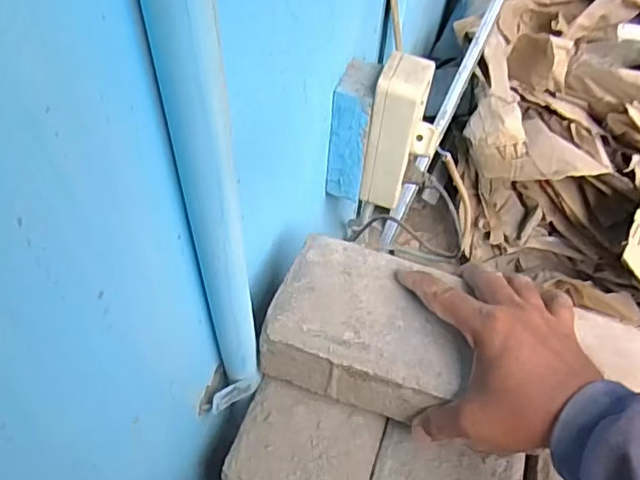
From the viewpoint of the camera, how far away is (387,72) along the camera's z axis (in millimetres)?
492

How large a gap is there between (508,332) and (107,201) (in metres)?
0.237

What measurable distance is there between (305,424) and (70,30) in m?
0.329

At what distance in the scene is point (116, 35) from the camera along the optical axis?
199 millimetres

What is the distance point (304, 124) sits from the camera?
0.453 metres

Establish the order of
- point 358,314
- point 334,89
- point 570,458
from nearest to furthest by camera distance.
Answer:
point 570,458 < point 358,314 < point 334,89

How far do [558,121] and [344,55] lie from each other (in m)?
0.513

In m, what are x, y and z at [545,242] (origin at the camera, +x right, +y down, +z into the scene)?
(0.393, 0.005, 0.976)

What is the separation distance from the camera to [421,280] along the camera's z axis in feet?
1.303

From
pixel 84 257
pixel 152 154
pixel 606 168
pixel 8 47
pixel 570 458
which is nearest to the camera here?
pixel 8 47

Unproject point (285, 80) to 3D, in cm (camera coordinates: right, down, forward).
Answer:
(-2.2, -10.4, 37.5)

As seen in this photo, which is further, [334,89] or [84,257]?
[334,89]

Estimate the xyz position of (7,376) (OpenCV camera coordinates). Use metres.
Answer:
(-0.106, 0.047, 0.202)

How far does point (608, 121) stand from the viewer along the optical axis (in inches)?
34.77

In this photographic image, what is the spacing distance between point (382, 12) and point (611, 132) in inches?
19.68

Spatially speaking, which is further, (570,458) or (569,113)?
(569,113)

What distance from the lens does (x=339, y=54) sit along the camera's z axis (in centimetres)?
49.4

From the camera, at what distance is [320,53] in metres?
0.430

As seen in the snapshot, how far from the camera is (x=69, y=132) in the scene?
0.631 ft

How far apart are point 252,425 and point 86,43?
32.0cm

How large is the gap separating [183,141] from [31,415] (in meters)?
0.124

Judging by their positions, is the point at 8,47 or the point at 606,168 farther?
the point at 606,168

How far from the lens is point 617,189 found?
872 mm
